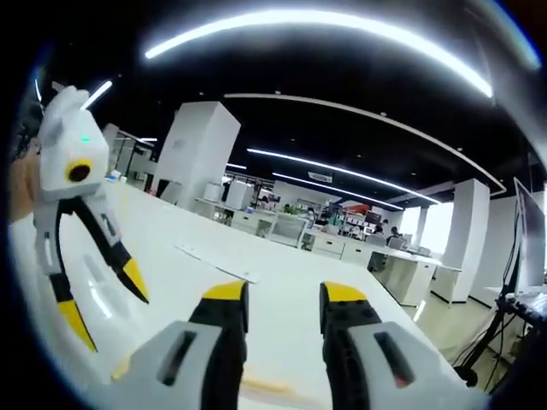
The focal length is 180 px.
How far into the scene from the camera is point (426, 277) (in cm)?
199.4

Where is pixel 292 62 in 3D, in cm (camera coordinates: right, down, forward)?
(10.8, -184.4, 176.3)

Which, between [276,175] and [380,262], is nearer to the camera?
[380,262]

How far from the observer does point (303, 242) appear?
7.992 feet

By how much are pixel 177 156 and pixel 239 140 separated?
2218mm

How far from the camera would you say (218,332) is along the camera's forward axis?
0.054 m

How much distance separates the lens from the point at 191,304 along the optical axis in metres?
0.248

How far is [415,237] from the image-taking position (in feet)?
13.630

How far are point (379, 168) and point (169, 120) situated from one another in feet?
16.817

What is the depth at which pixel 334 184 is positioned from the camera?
15.391 feet

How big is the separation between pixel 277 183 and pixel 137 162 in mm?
4716

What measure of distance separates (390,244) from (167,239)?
4.547m

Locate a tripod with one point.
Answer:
(487, 342)

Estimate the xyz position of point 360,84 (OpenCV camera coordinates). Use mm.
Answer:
(979, -1584, 1779)

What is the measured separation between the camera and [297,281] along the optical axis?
1.715ft

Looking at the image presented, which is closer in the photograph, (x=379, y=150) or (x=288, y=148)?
(x=379, y=150)

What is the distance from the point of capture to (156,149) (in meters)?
3.064
